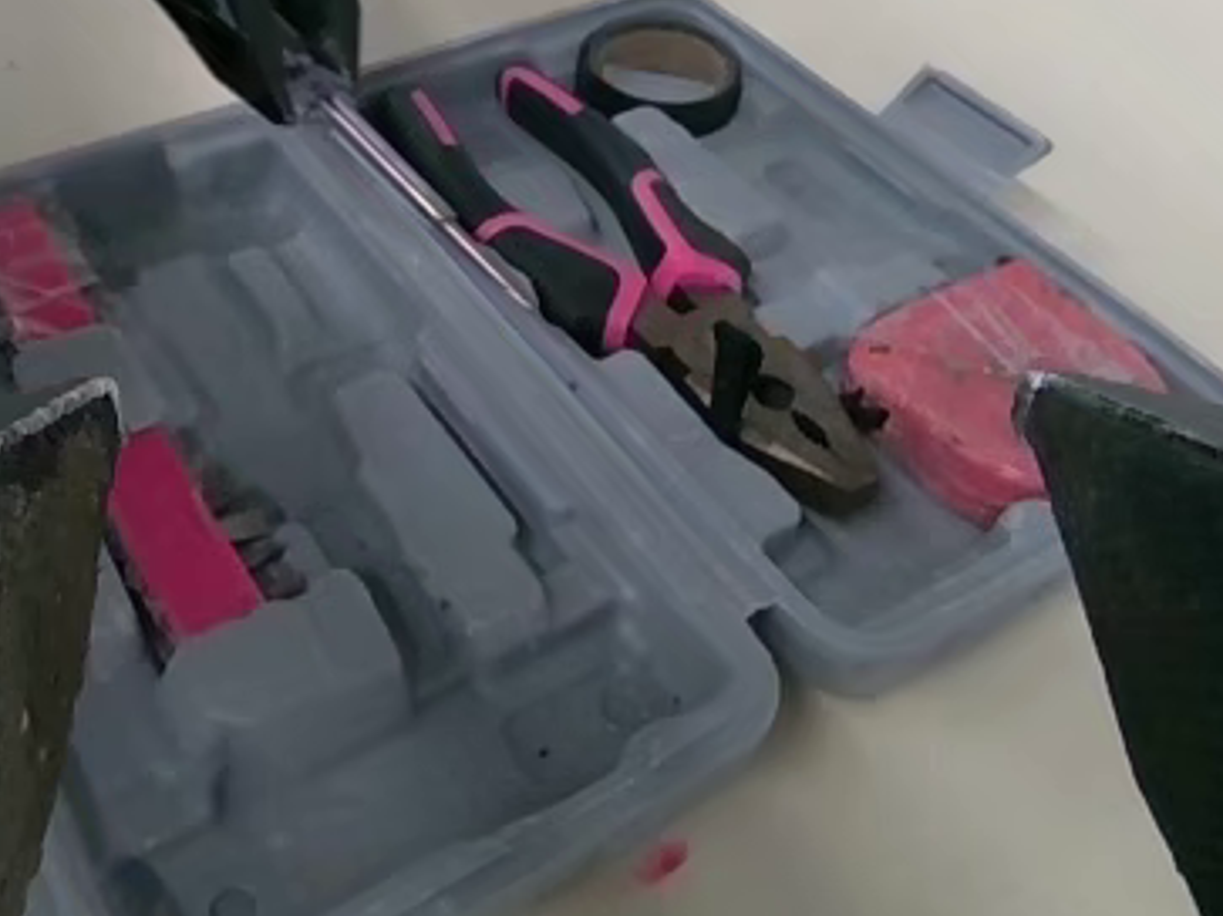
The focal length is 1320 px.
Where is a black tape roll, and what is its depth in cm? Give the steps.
Pixel: (665, 69)
Endpoints: (580, 52), (738, 89)
Apparent size = √((738 − 580)² + (89 − 52)²) = 162 px
Physical size ≈ 4.3 cm
Distance from the camera = focal length × physical size ÷ apparent size = 1320 × 4.3 ÷ 162 = 35.0 cm
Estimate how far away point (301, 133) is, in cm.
31.2
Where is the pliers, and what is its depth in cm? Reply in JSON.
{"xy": [672, 304], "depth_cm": 28.5}
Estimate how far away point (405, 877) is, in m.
0.191
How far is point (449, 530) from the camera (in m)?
0.237
